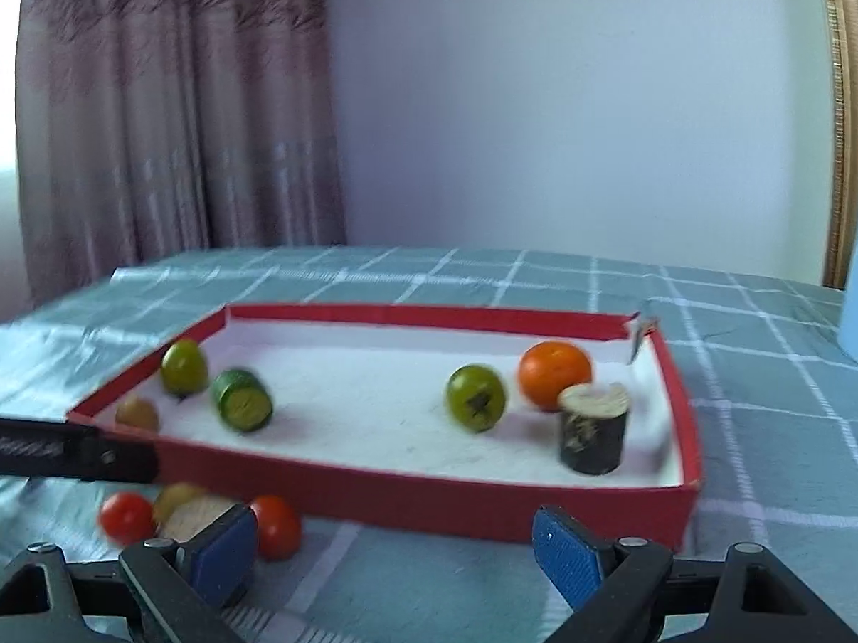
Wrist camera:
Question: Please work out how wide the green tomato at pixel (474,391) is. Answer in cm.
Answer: about 3.1 cm

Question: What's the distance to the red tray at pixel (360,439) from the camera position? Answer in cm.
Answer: about 28.9 cm

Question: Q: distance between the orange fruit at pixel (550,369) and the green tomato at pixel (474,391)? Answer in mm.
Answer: about 49 mm

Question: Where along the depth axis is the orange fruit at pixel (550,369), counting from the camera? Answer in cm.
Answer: about 29.0 cm

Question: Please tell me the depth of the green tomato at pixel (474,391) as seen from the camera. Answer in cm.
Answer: about 27.6 cm

